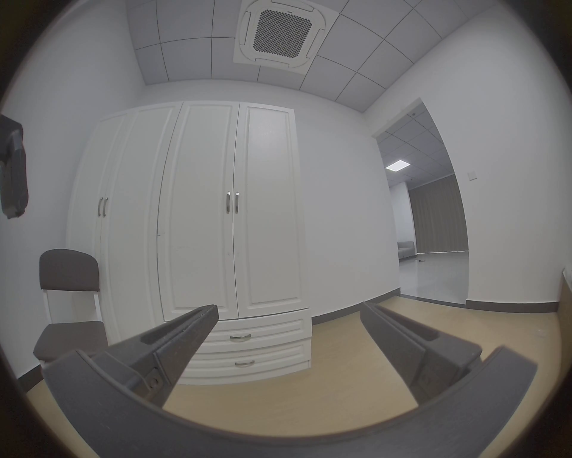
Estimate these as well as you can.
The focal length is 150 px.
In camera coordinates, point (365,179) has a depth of 1.822 metres.
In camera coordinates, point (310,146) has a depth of 1.604 metres.
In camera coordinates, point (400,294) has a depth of 1.786 metres.
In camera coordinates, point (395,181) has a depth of 4.899 metres.
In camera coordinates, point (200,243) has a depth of 0.702 metres.
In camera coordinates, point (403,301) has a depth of 1.531 metres.
